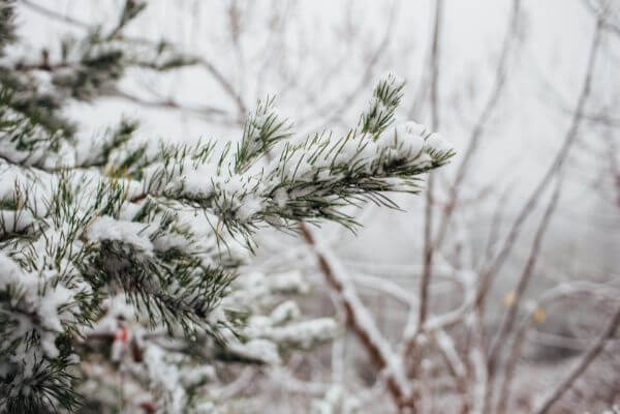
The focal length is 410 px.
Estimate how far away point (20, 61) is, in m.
0.716
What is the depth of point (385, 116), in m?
0.350
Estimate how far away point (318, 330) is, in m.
0.858
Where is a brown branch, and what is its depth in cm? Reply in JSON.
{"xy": [546, 178], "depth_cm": 107.9}
